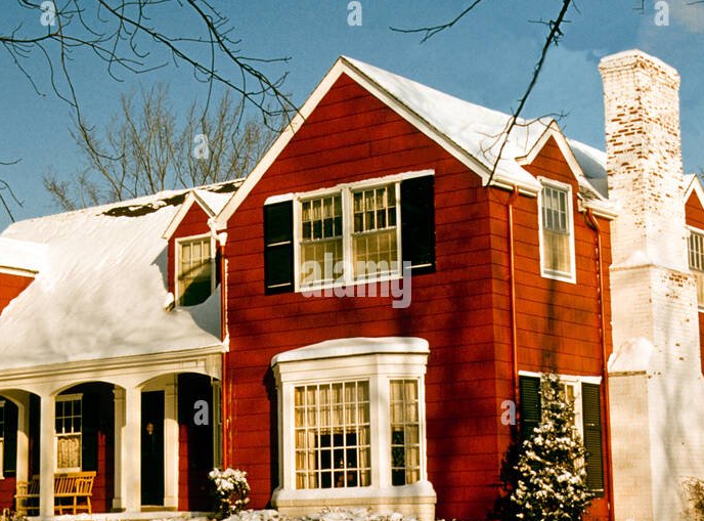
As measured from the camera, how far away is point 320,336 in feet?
58.8

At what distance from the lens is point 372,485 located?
16.6 m

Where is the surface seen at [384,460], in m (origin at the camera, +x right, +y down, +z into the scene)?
(0.50, 3.06, 16.54)

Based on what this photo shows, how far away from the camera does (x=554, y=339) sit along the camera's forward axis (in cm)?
1766

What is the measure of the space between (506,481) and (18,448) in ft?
38.4

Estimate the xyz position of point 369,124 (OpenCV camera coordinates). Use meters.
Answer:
(0.30, -2.24, 18.13)

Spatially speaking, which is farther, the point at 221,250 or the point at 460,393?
the point at 221,250

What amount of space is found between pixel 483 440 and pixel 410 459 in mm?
1199

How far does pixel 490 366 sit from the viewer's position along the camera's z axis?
16236 mm

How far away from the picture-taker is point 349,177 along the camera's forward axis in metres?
18.2

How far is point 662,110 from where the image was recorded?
1981 centimetres

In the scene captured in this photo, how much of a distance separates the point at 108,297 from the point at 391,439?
343 inches

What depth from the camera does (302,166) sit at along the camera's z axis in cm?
1878

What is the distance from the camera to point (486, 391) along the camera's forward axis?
1621cm

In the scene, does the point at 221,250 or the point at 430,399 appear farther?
the point at 221,250

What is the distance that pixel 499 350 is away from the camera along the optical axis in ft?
53.7

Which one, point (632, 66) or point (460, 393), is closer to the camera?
point (460, 393)

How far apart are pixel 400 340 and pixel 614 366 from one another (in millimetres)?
4175

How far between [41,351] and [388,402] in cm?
860

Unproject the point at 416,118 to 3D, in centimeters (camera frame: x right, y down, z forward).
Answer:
(104, -226, 1755)

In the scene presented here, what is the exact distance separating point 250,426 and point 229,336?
1676 millimetres
